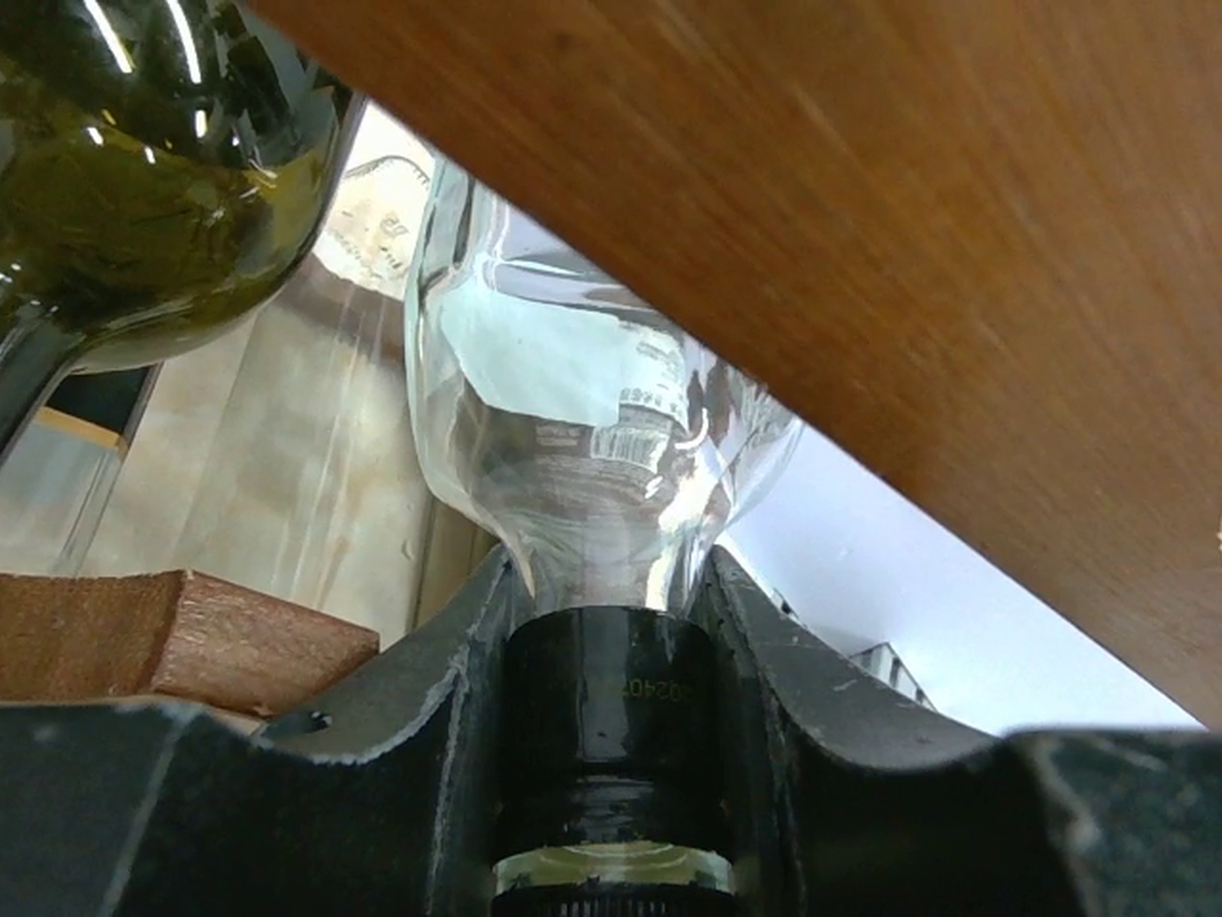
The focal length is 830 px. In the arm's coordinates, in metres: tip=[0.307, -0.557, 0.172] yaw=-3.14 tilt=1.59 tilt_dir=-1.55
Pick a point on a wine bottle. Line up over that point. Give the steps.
Wine bottle: pixel (62, 153)
Spot straight below the gripper: (613, 565)
Gap right in the picture ~ -0.099 m
Gap up in the picture ~ 0.000 m
Picture right, in the arm's axes = (cos(yaw), sin(yaw)) = (cos(-3.14), sin(-3.14)) = (-1.000, -0.002)
Picture up, in the arm's axes = (-sin(yaw), cos(yaw)) = (0.002, -1.000)
Move = gap right * picture right + gap up * picture up = -0.099 * (-1.000, -0.002) + 0.000 * (0.002, -1.000) = (0.099, 0.000) m
New position = tip + move = (0.307, -0.557) + (0.099, 0.000) = (0.406, -0.557) m
Distance to move = sqrt(0.099**2 + 0.000**2) = 0.099 m
Lined up before moving (within 0.02 m)? 0.099 >= 0.02, so no
